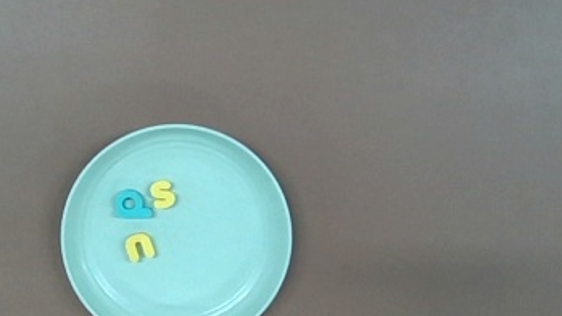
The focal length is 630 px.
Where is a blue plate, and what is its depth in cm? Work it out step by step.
Position in the image: (213, 274)
Endpoints: (61, 237), (290, 237)
Size in pixels = 290 - 61 = 229 px
Actual size ~ 19.7 cm
Distance from the camera = focal length * actual size / size in pixels = 630 * 19.7 / 229 = 54.2 cm
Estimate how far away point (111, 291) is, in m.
0.561
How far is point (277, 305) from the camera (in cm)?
57.2
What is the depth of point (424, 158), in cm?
55.0
